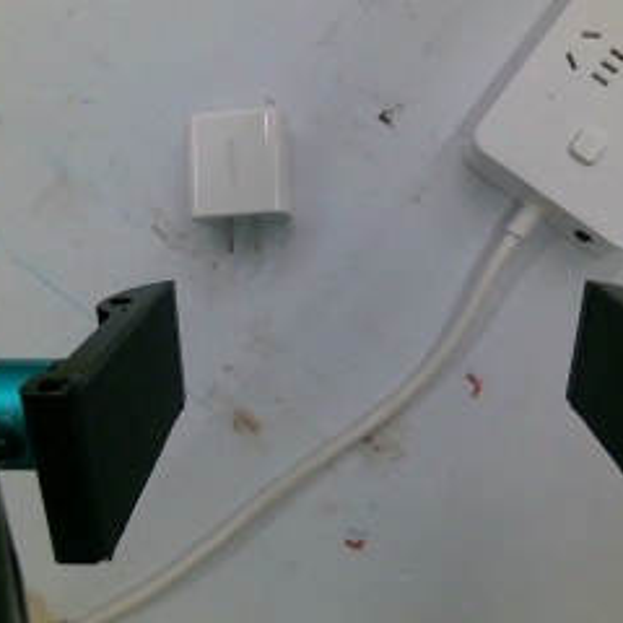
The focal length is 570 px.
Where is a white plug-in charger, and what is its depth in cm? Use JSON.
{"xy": [237, 136], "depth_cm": 26.4}
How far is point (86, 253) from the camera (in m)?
0.289
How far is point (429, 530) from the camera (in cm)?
27.1
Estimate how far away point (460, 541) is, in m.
0.269
